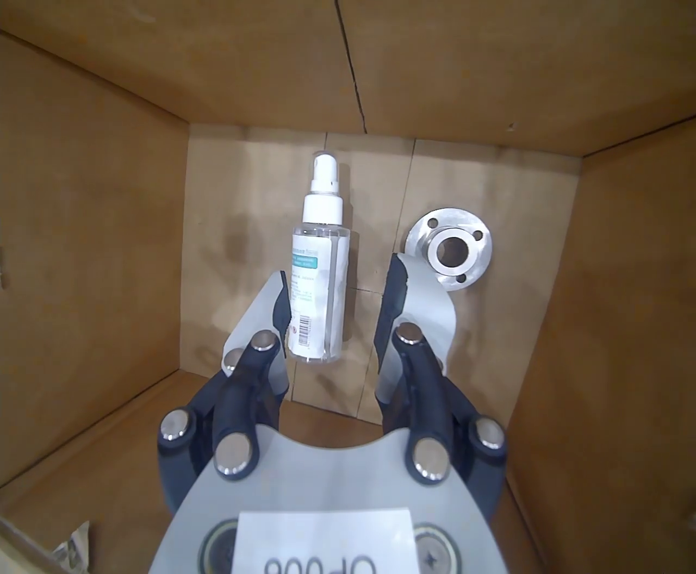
> What's the depth of the spot at (x=129, y=122) in this frame (centimetres)?
16.1
> I need the actual distance from the spot at (x=316, y=256) to the spot at (x=129, y=122), not the on-screen one. Measure in centimetres.
15.0
> What is the distance between the camera and the spot at (x=51, y=322) (centimetres)?
13.9
> Between the spot at (x=60, y=330) and the spot at (x=504, y=32), which is further from where the shot was taken?
spot at (x=60, y=330)
> Give me the depth of the spot at (x=316, y=256). Measure in centimetres.
15.4
> Camera-to-spot at (x=487, y=219) range (centimetres)?
17.5
> Compute the norm of the vector from the spot at (x=468, y=164) to the spot at (x=504, y=32). Measure in centimetres.
9.7
> Distance of the spot at (x=468, y=164) from the lens (centimetres)?
17.0
